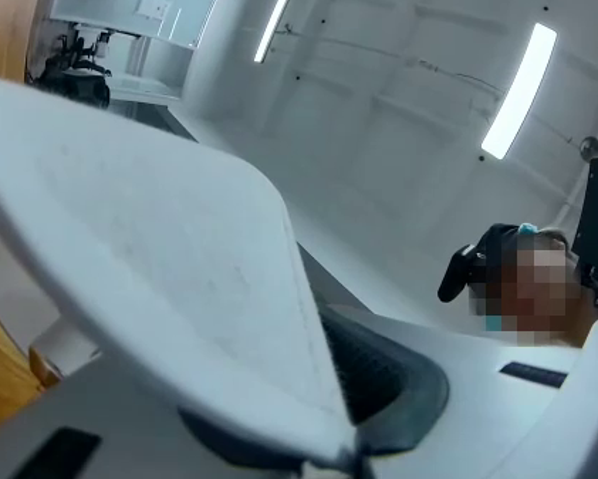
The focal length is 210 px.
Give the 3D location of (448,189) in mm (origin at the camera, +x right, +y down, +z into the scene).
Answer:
(1610, -488, 1957)

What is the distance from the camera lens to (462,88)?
155.6 cm

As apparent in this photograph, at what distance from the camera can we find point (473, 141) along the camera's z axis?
5.425 feet

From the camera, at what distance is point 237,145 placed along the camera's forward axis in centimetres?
296.1

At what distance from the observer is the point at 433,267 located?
2149mm

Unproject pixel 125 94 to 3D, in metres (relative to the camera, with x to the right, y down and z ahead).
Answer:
(-2.800, -2.124, 2.371)

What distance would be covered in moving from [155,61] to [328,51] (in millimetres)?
3781

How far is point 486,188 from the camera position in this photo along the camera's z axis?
5.525 ft

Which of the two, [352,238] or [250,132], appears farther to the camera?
[250,132]

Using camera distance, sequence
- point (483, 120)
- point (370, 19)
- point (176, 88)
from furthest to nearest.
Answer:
point (176, 88)
point (370, 19)
point (483, 120)

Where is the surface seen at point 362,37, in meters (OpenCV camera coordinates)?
(0.847, -2.694, 2.022)

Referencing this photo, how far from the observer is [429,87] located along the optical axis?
1.777 meters

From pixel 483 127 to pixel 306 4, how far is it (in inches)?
125.90

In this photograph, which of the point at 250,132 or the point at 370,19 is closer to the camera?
the point at 370,19

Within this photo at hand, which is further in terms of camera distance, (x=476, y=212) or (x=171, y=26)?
(x=171, y=26)

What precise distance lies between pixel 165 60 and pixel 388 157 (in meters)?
4.690

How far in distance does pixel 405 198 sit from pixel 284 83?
8.503ft

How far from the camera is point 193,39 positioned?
2.405m

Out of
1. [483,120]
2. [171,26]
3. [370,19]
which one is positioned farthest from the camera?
[171,26]

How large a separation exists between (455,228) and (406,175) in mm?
809

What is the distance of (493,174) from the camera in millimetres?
1601

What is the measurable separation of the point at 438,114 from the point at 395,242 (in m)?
1.549

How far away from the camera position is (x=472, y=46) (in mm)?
1306
